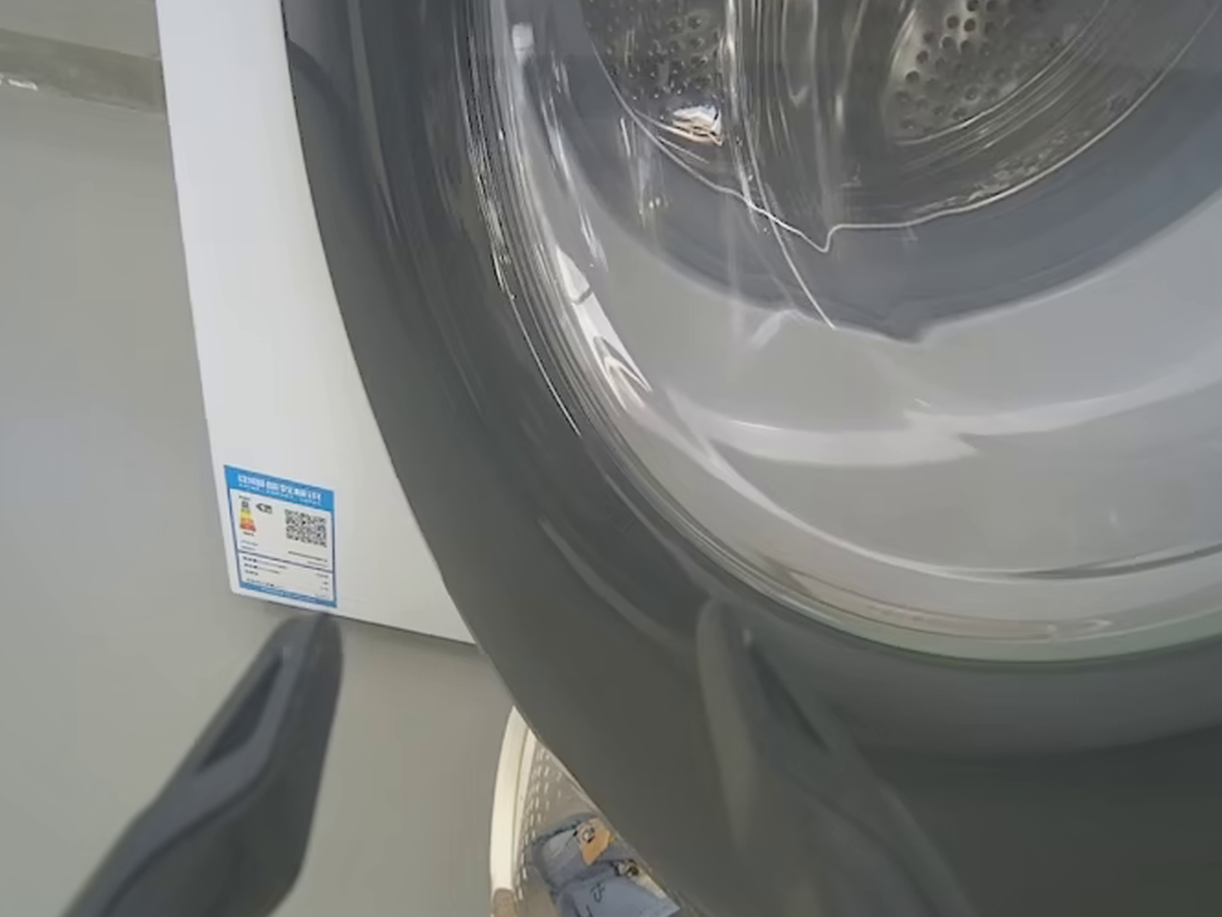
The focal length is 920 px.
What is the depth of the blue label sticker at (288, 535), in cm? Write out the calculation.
True size ≈ 6.2 cm
Endpoints: (233, 538), (334, 534)
Size in the image = √((334 - 233)² + (538 - 534)²) = 101 px
Depth = focal length · true size / size in the image = 920 · 6.2 / 101 = 56.5 cm
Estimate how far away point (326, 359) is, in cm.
44.2
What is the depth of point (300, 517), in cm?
51.9
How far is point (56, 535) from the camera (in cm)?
61.1
